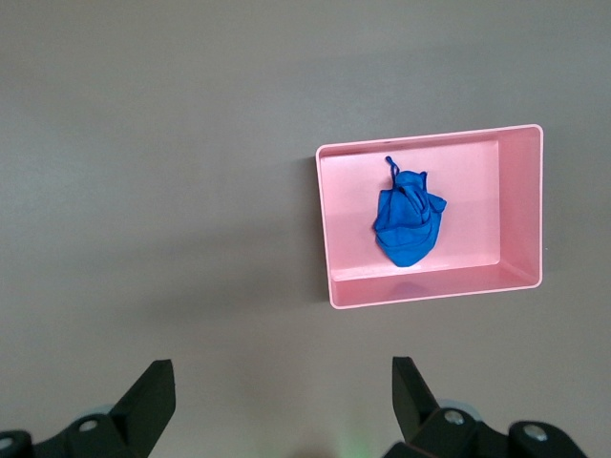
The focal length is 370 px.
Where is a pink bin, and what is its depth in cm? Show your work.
Pixel: (487, 172)
Opposite edges: (324, 227), (541, 206)
Apparent span = sqrt((541 - 324)^2 + (227 - 206)^2) = 218 px
True span ≈ 33.1 cm
Depth = focal length * true span / apparent span = 370 * 33.1 / 218 = 56.2 cm
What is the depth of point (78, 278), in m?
0.638
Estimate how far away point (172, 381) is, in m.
0.151
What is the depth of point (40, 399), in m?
0.677
